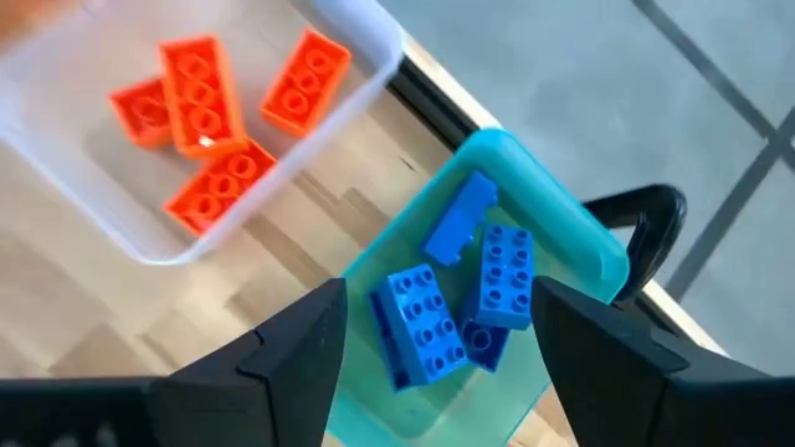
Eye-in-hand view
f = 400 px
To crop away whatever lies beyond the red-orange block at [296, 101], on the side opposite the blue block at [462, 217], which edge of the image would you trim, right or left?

left

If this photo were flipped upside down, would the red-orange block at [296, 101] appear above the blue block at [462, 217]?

no

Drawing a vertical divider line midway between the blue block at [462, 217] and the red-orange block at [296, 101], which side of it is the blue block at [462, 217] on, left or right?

right

